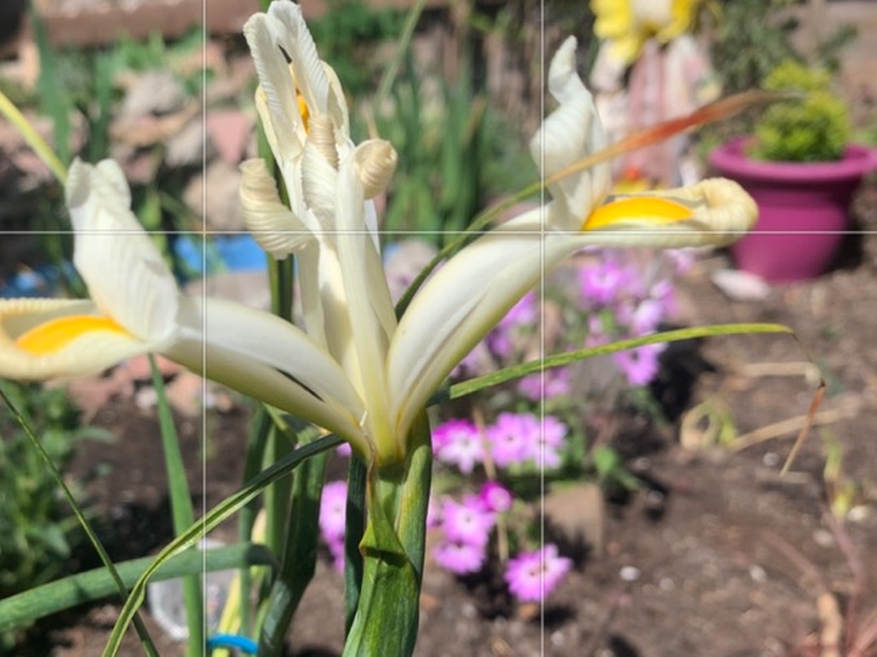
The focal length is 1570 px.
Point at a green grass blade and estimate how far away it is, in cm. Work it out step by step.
Location: (605, 349)
Edge pixels: (433, 398), (787, 325)
Size in the image = sqrt((787 - 433)**2 + (398 - 325)**2) = 361 px
Physical size ~ 5.1 cm
Depth = focal length * physical size / size in the image = 1570 * 5.1 / 361 = 22.2 cm
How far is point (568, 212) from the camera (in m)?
0.214
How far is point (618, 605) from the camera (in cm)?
50.7
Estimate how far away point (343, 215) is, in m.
0.213
